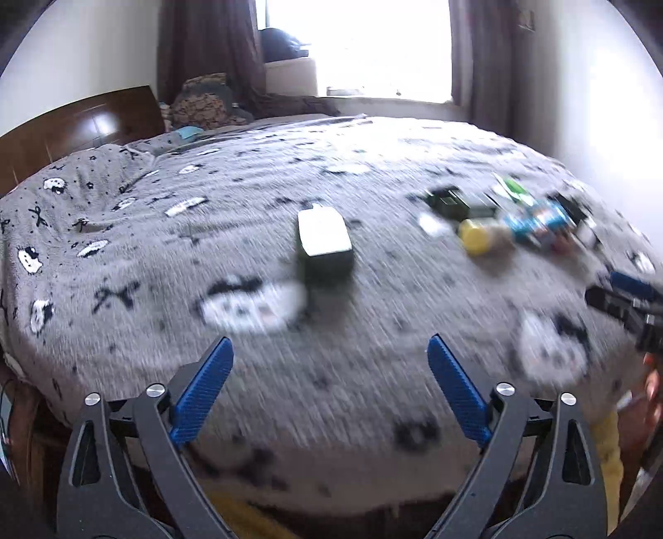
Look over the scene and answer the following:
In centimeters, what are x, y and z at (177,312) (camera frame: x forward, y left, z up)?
(20.3, 14.4, -4.2)

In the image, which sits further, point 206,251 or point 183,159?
point 183,159

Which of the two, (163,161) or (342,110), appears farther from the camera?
(342,110)

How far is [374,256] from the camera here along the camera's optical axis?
0.817ft

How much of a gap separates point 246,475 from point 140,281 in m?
0.24

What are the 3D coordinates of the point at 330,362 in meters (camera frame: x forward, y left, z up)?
(0.165, 0.001, -0.065)

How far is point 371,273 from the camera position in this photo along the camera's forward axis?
230mm

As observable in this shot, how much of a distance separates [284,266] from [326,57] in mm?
1907

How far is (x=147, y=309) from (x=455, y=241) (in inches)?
13.33

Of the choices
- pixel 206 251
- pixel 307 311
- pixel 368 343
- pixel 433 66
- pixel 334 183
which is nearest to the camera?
pixel 368 343

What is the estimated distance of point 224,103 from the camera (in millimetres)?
1265

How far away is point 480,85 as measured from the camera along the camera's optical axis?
3.834 feet

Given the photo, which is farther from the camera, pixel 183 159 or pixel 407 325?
pixel 183 159

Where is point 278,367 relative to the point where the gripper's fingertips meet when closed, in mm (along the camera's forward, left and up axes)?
(32, 37, -34)

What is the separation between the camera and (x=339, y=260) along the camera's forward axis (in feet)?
0.69

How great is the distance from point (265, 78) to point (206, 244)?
159.5cm

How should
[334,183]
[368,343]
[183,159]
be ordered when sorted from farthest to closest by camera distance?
[183,159]
[334,183]
[368,343]

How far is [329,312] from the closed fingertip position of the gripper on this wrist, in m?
0.07

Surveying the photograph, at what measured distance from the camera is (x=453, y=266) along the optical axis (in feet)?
0.76

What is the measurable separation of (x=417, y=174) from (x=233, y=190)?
343 mm

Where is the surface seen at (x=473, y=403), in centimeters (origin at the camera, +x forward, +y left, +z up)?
(6.7, -4.7, -4.5)

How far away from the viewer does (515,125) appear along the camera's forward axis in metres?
1.29

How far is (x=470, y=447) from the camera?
122 millimetres

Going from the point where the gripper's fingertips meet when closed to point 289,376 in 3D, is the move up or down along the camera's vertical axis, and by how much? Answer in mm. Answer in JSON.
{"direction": "down", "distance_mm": 38}

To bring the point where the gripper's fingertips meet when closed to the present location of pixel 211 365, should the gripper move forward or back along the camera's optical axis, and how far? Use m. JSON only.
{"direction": "back", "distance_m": 0.044}

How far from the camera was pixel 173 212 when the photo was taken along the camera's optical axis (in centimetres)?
39.6

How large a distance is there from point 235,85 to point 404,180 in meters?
1.53
